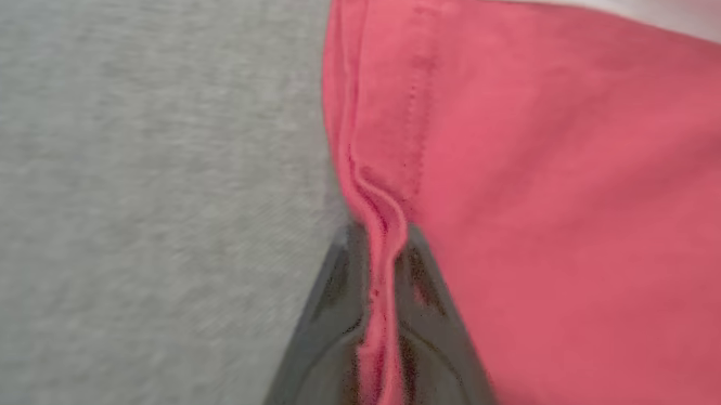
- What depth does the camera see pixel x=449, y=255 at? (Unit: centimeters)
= 10.0
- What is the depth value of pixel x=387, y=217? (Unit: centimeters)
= 10.0
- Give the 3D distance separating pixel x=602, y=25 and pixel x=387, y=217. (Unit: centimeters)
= 8.9
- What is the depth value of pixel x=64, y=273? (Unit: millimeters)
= 91
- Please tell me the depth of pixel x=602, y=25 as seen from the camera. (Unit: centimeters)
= 14.1
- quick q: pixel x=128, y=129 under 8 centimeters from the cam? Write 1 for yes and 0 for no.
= 0
